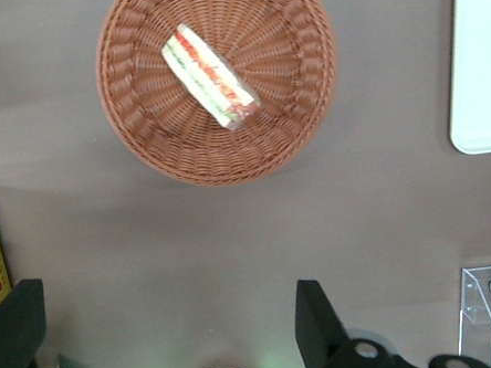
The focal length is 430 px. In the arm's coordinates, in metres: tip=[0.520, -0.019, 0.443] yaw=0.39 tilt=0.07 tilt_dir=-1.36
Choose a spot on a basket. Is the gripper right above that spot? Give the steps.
Basket: pixel (280, 33)
Going straight down, the gripper lands at: (198, 112)
Error right in the image ≈ 0.107 m
Error up in the image ≈ 0.102 m
Image right, in the arm's axes = (cos(yaw), sin(yaw)) = (cos(0.39), sin(0.39)) = (0.925, 0.380)
Image up, in the arm's axes = (-sin(yaw), cos(yaw)) = (-0.380, 0.925)
Move = error right × image right + error up × image up = 0.107 × (0.925, 0.380) + 0.102 × (-0.380, 0.925) = (0.060, 0.135) m
New position = tip + move = (0.520, -0.019) + (0.060, 0.135) = (0.580, 0.116) m
Length of the move = √(0.060² + 0.135²) = 0.148 m
Lined up (within 0.02 m)? 0.148 ≥ 0.02, so no
